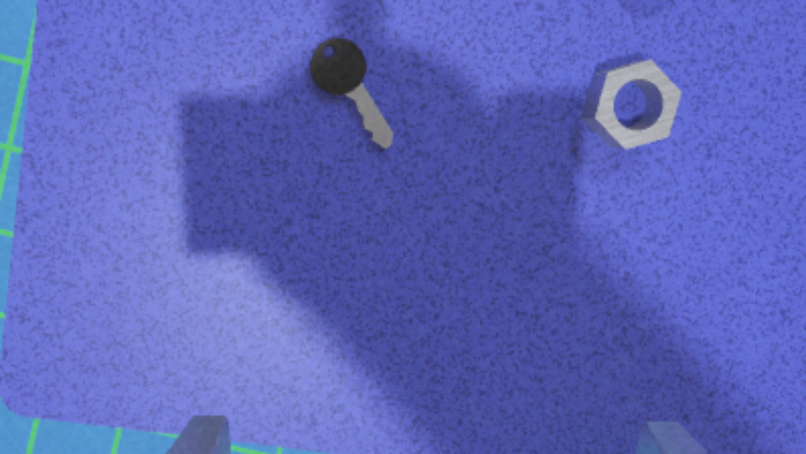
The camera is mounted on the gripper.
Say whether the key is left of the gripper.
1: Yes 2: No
1
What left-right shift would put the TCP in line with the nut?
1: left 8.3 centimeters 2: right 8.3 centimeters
2
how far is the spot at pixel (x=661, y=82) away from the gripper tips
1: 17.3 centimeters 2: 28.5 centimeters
1
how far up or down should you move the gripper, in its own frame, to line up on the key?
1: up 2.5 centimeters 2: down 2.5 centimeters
1
